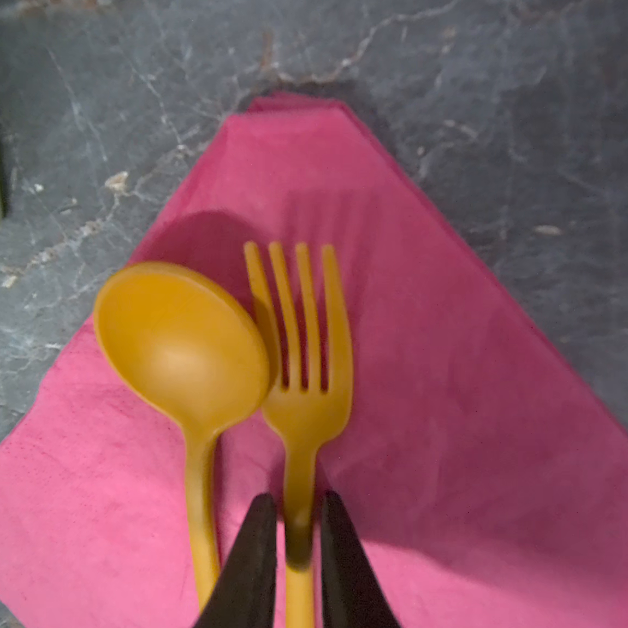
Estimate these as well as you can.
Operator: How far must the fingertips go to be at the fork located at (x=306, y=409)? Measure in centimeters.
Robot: 3.0
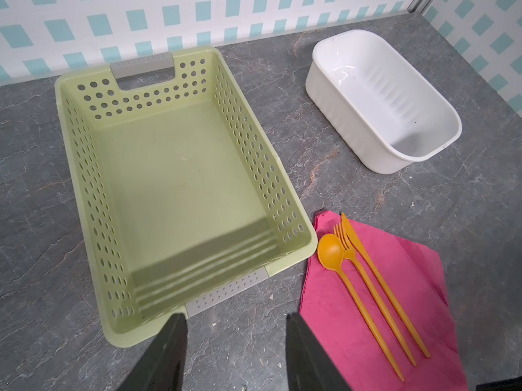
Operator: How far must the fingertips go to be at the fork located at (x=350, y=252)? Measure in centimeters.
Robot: 27.6
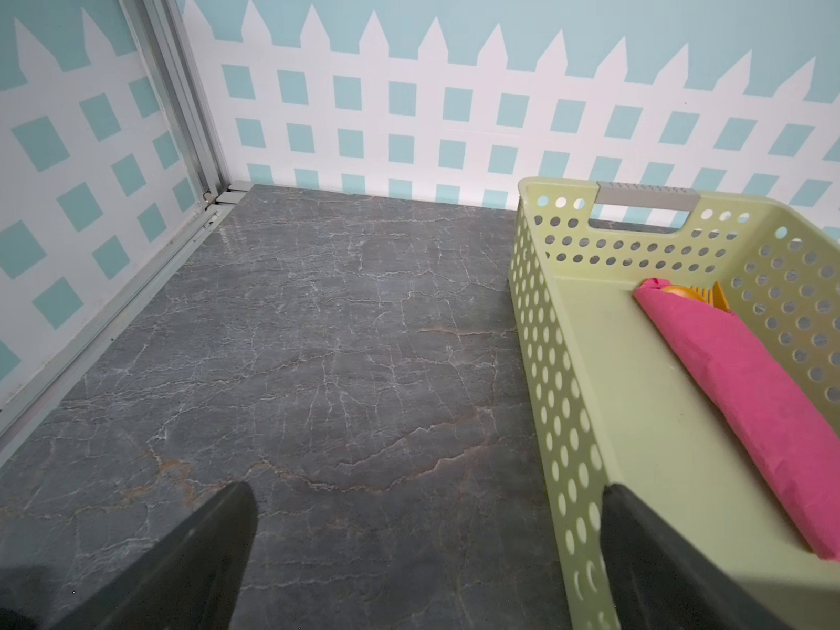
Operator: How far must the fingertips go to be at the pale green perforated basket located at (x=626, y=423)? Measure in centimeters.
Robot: 18.3
